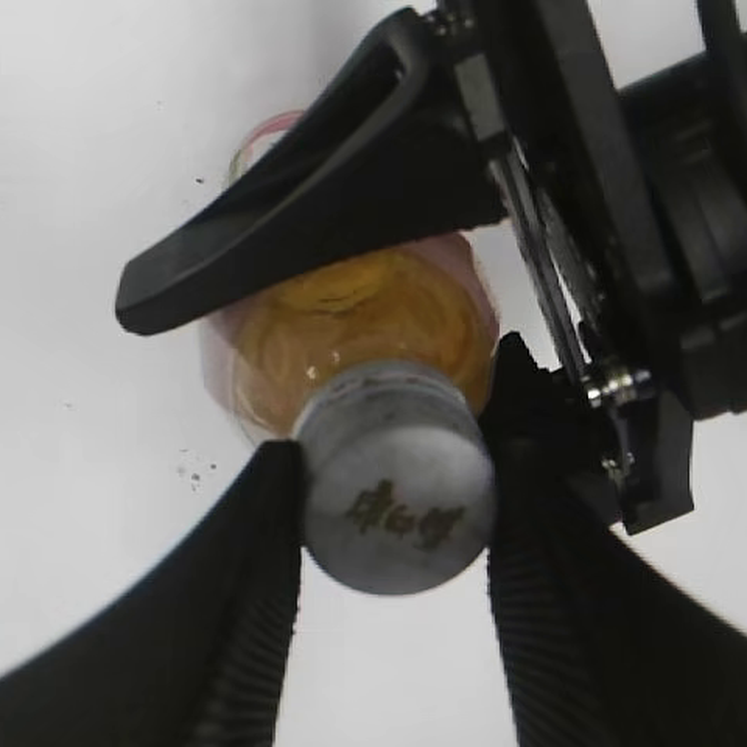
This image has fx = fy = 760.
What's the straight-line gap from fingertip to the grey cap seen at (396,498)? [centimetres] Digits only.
1.3
